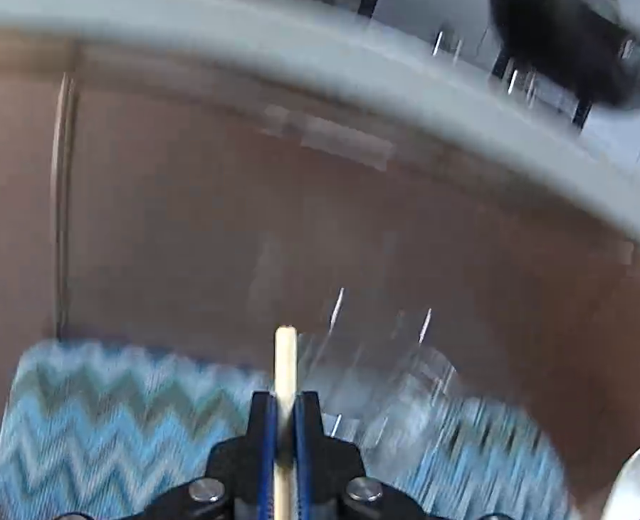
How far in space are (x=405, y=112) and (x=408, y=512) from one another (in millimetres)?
277

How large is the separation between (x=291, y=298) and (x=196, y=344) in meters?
0.11

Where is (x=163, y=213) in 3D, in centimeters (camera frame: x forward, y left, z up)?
(33.1, 12.4, 3.8)

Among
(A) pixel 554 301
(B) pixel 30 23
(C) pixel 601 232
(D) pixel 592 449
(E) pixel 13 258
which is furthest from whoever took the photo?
(D) pixel 592 449

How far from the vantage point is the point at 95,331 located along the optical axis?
0.39m

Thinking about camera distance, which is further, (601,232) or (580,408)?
(580,408)

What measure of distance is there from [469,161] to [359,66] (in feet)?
0.38

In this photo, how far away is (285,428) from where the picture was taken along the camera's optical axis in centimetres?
11.4

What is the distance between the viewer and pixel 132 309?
383 mm

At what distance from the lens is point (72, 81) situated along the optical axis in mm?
261

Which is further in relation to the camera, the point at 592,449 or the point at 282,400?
the point at 592,449

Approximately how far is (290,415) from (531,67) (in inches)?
24.72

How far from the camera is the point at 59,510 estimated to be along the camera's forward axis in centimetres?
24.2

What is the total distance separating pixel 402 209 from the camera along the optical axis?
0.35 meters

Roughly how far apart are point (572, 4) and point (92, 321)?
2.181 ft

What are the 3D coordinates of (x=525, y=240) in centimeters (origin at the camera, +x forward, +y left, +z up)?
(37.6, -19.1, 2.1)

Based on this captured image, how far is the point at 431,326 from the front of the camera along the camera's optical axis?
0.43m

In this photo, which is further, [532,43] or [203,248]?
[532,43]

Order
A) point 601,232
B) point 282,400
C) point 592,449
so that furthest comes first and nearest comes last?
point 592,449 → point 601,232 → point 282,400

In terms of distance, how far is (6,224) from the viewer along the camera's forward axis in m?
0.32

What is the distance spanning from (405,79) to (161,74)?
16.7 centimetres

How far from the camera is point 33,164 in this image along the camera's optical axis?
0.953 ft

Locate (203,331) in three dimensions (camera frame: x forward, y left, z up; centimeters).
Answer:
(40.6, 11.1, -6.9)
